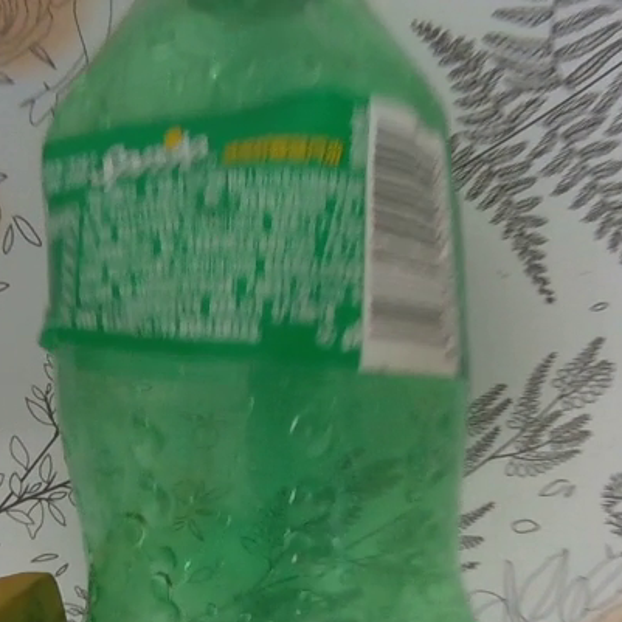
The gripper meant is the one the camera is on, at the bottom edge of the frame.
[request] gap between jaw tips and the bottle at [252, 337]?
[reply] ~0.048 m
